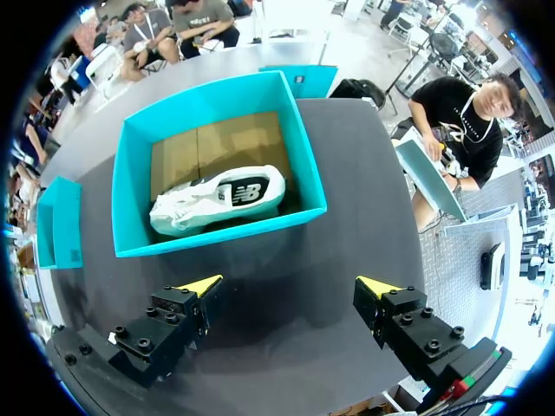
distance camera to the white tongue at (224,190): 29cm.
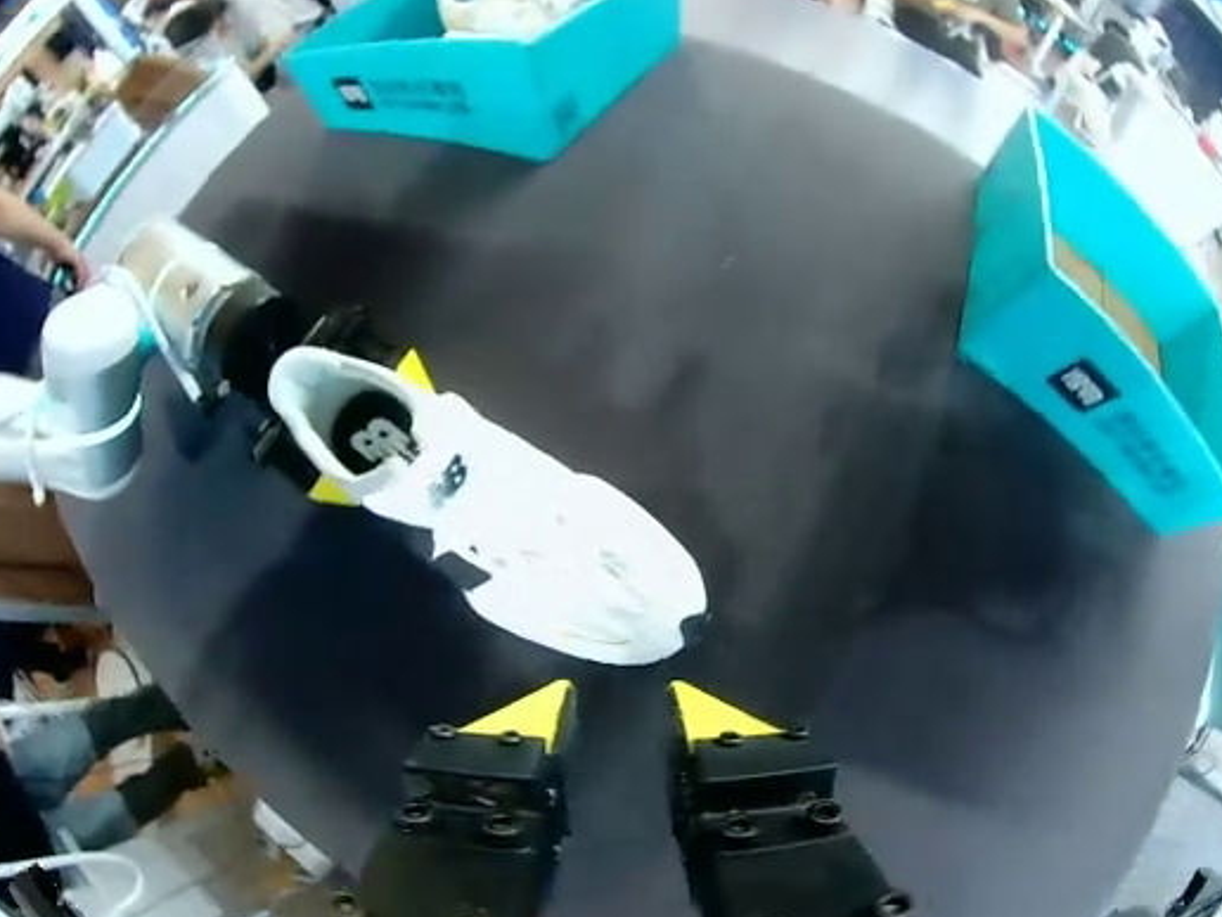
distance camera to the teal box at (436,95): 33cm.
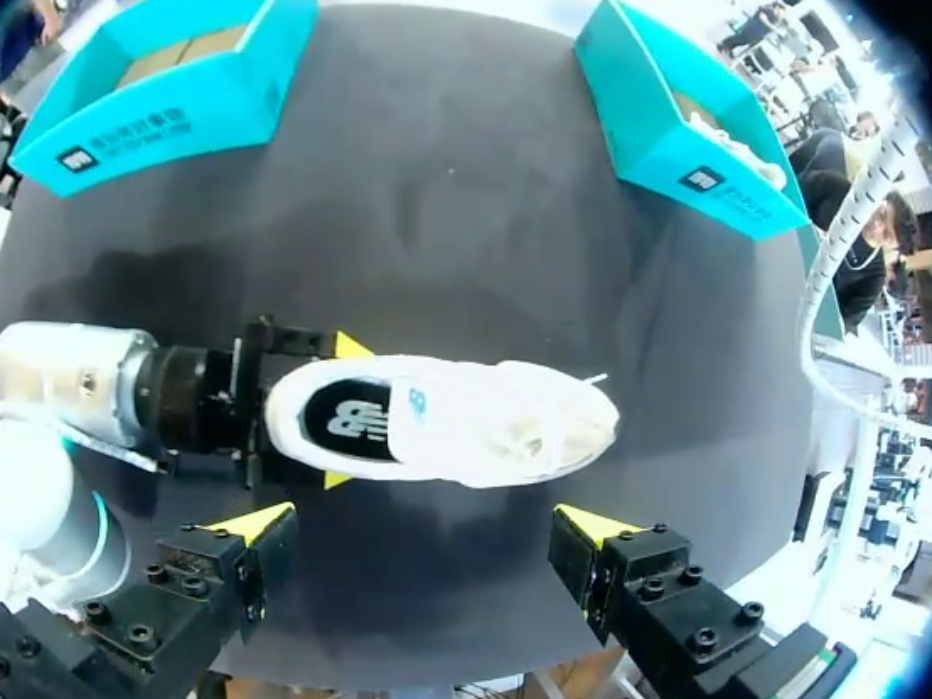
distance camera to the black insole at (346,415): 27cm.
